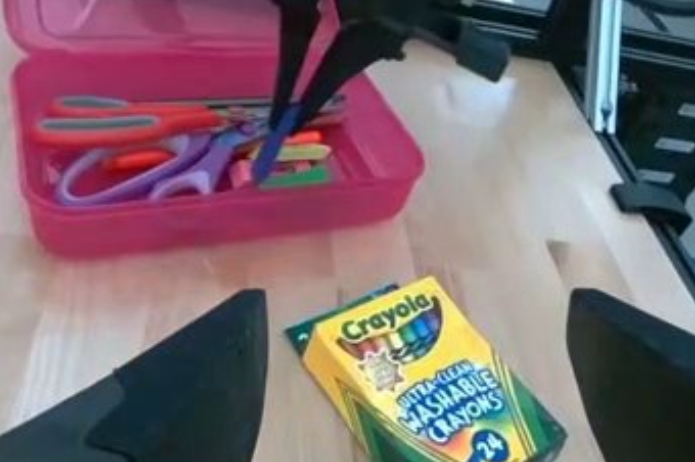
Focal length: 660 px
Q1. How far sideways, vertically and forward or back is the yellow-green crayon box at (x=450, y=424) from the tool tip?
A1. Move 2.6 cm to the right, 12.5 cm down and 13.3 cm forward.

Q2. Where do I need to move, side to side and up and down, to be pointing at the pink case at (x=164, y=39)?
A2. 14.0 cm to the left and 1.1 cm up, then it's aligned.

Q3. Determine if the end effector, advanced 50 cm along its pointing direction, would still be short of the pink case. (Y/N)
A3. N

